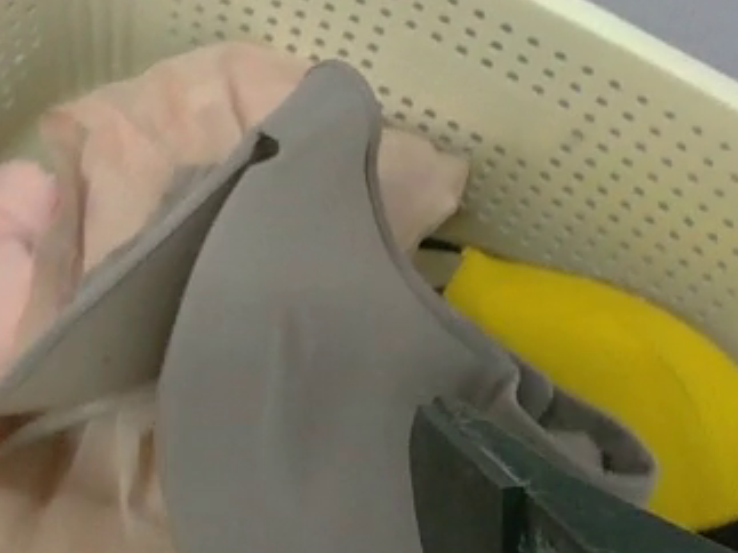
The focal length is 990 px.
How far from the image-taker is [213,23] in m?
0.41

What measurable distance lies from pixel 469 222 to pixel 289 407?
200 millimetres

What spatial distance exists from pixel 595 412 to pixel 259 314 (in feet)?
0.41

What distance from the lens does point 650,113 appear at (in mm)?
353

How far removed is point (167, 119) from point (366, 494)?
0.18 metres

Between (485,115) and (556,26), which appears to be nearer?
(556,26)

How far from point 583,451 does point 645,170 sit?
120mm

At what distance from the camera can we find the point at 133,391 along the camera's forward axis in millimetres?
272

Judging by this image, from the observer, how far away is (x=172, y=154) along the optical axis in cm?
37.7

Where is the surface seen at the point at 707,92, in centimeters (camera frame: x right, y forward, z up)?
(10.7, 33.7, 5.9)

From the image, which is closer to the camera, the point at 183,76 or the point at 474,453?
the point at 474,453

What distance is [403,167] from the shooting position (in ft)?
1.31

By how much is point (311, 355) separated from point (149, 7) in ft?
0.69

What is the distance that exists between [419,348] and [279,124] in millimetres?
89

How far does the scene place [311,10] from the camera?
1.252 feet

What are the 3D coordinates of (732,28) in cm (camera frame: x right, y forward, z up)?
(14.2, 41.9, 9.8)

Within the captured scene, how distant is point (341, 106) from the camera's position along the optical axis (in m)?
0.26

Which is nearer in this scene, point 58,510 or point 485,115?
point 58,510

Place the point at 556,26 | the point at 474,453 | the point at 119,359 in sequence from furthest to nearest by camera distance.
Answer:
the point at 556,26 → the point at 119,359 → the point at 474,453

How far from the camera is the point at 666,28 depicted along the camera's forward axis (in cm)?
42.6

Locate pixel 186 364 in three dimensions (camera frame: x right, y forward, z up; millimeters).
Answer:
(-45, 236, -21)

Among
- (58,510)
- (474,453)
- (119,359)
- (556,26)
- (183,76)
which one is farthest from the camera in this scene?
(183,76)

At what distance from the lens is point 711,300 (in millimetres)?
401
